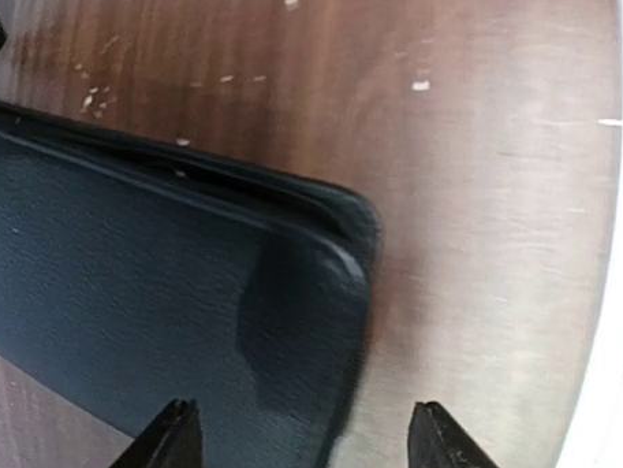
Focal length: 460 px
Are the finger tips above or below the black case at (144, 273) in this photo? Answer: In the photo, the finger tips are below the black case at (144, 273).
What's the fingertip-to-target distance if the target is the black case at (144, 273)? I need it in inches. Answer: About 2.6 inches straight-line.
